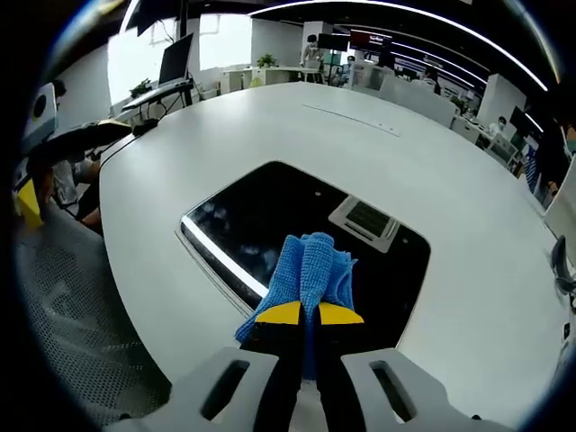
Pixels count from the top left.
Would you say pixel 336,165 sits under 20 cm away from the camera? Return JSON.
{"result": false}
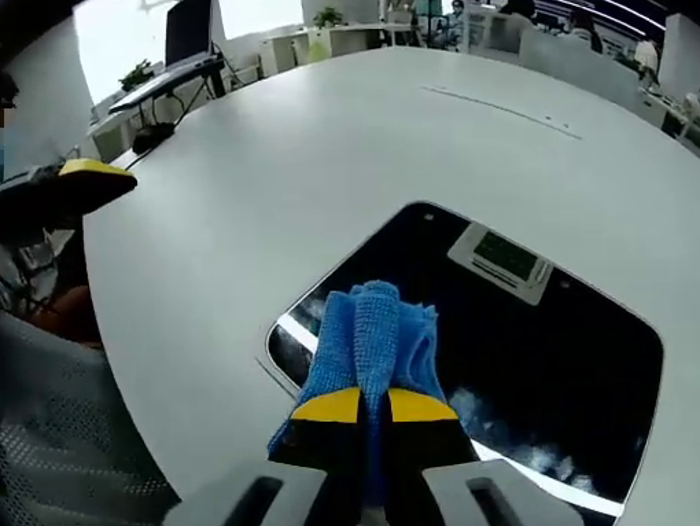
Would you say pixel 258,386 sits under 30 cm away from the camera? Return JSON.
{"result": true}
